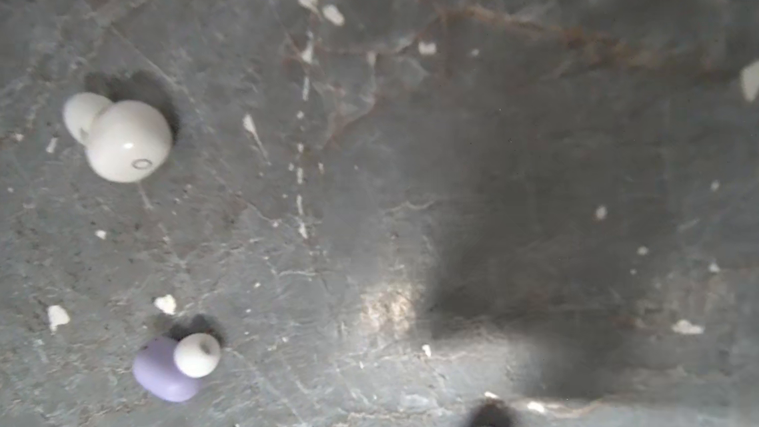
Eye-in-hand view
Any idea how wide the white earbud at [123, 132] is, in mm? Reply in plain English. About 25 millimeters.
What's the camera's distance to the white earbud at [123, 132], in mm? Reply in plain English. I'd estimate 105 millimeters.
